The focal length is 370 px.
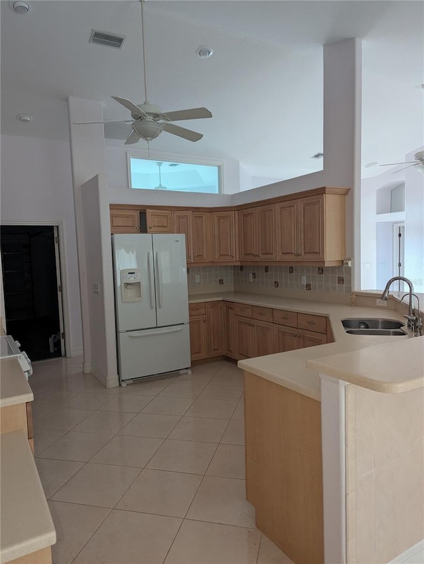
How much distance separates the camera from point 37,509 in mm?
1071

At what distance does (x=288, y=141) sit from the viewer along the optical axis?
21.0ft

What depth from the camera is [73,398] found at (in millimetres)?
4035

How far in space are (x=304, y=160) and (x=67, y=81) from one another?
4.94 metres

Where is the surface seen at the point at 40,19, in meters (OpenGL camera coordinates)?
(-1.42, 2.17, -3.08)

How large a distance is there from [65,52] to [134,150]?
2535mm

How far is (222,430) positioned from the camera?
3.12m

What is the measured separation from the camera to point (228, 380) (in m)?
4.40

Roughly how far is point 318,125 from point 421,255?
347 cm

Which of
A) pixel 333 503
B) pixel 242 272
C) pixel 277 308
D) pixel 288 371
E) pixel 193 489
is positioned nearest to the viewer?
pixel 333 503

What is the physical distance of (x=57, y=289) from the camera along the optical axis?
19.4ft

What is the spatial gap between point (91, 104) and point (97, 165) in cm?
73

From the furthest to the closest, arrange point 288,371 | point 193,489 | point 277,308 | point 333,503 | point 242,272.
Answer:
point 242,272 > point 277,308 > point 193,489 > point 288,371 > point 333,503

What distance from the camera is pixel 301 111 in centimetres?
529

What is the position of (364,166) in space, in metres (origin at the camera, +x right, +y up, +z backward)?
(3.38, 2.54, -8.21)

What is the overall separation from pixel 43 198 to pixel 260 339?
3.84 meters

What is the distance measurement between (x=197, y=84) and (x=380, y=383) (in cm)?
415

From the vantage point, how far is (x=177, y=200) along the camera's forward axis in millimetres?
5410

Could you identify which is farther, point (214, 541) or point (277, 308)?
point (277, 308)

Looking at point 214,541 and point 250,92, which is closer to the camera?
point 214,541

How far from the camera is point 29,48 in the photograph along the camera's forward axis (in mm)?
3443

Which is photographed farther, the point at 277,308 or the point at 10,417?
the point at 277,308

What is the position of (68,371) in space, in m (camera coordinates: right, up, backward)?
(-1.94, -1.22, -5.04)
